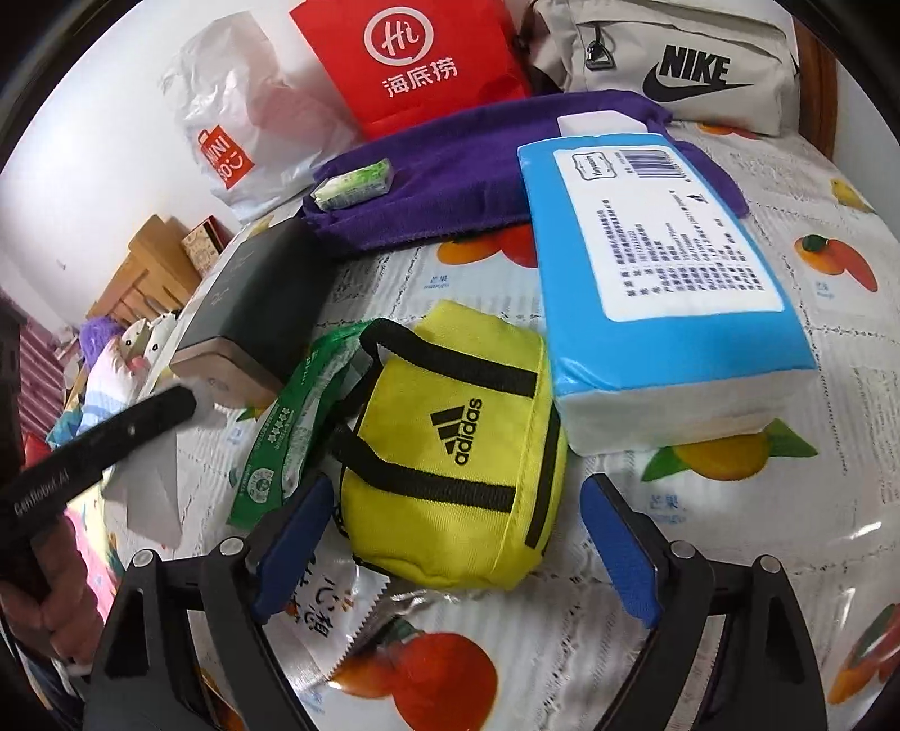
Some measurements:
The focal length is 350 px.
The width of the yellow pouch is 75 millimetres.
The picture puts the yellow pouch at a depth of 120 millimetres.
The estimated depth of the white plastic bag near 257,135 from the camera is 302 millimetres.
